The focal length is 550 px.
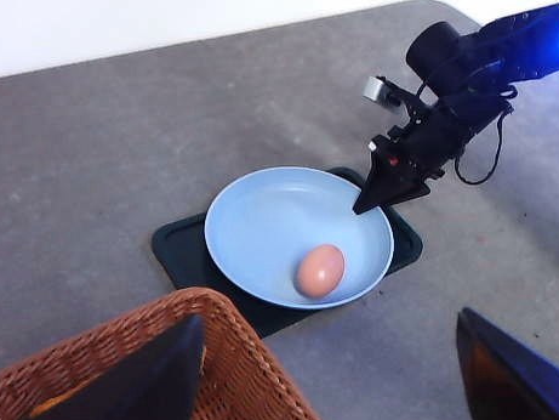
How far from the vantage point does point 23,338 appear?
1.694 feet

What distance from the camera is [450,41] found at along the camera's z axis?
523mm

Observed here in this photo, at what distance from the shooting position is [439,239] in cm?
65.3

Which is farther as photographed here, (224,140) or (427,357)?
(224,140)

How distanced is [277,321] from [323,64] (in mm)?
516

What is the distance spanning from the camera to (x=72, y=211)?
62.8 centimetres

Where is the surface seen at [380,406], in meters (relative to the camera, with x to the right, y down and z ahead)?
(0.091, 0.177, 0.497)

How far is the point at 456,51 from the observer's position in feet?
1.69

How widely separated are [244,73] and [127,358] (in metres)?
0.80

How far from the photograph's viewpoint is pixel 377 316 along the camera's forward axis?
566 millimetres

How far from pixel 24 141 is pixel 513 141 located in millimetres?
680

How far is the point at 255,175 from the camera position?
0.66m

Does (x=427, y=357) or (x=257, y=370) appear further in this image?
(x=427, y=357)

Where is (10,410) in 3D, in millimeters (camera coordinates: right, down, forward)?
(-190, 143, 421)

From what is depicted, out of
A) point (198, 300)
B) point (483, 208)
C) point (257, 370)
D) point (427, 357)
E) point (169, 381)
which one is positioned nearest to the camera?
point (169, 381)

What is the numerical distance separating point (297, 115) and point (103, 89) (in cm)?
27.1

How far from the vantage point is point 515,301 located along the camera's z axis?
1.969 ft

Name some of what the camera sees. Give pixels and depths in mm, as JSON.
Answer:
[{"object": "egg", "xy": [319, 270], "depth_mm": 560}, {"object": "plate", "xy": [269, 223], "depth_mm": 633}, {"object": "basket", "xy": [237, 387], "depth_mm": 468}]
